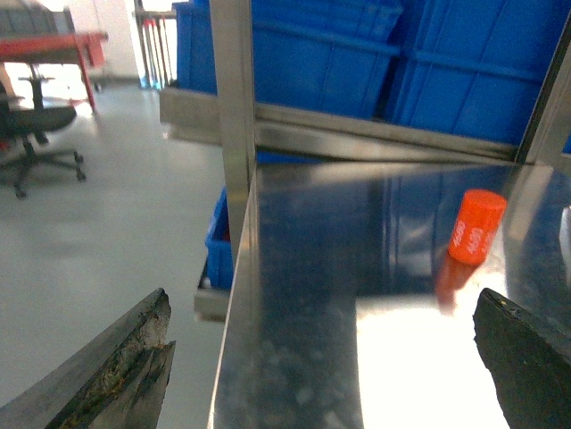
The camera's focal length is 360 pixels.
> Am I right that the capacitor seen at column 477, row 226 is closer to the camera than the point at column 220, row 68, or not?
yep
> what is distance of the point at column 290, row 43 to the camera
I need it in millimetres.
Depth: 745 millimetres.
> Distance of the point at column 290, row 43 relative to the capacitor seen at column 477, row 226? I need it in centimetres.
Somewhere around 54.2 centimetres.
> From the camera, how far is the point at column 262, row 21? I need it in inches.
Close to 27.9 inches.
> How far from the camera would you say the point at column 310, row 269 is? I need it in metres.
Its depth is about 0.440 metres.
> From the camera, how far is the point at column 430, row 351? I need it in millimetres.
Roughly 336 millimetres.
